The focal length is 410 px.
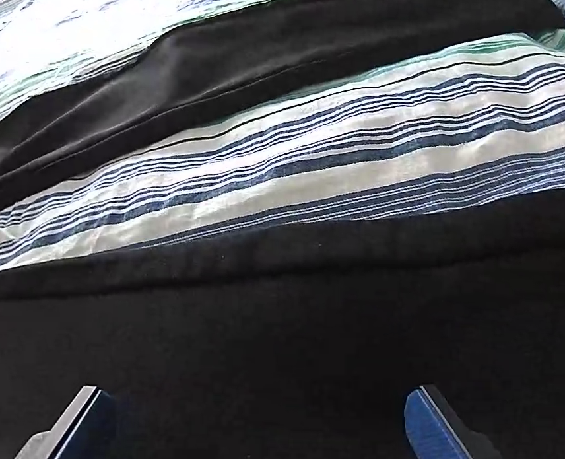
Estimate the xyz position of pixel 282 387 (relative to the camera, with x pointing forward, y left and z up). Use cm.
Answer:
(12.4, 0.0, -5.0)

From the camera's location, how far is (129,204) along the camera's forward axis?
0.202 metres

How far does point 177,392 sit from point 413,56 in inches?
9.40

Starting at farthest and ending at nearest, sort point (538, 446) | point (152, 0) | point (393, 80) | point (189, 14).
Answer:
point (152, 0)
point (189, 14)
point (393, 80)
point (538, 446)

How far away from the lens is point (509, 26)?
245 millimetres

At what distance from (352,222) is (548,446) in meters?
0.108

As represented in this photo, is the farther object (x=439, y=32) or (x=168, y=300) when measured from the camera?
(x=439, y=32)

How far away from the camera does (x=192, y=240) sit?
0.175 m

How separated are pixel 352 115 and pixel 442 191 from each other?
2.54 inches

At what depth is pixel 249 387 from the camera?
0.414 ft

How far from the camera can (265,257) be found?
15.5 cm

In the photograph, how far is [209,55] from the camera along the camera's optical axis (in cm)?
29.8

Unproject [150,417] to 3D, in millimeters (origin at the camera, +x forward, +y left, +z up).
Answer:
(125, 46, -65)

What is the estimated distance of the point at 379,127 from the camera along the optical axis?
0.191 metres

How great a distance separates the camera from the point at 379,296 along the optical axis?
136mm

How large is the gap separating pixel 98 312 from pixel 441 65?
227 millimetres

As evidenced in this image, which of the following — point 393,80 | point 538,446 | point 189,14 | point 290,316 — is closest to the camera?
point 538,446

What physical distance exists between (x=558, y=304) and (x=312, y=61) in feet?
0.665

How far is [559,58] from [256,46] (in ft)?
0.722

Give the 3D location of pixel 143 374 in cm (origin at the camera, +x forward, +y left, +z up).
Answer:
(13.7, 5.1, -5.3)

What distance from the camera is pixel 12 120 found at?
1.157ft

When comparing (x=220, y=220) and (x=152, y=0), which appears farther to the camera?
(x=152, y=0)

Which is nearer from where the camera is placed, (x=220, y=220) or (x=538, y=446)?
(x=538, y=446)
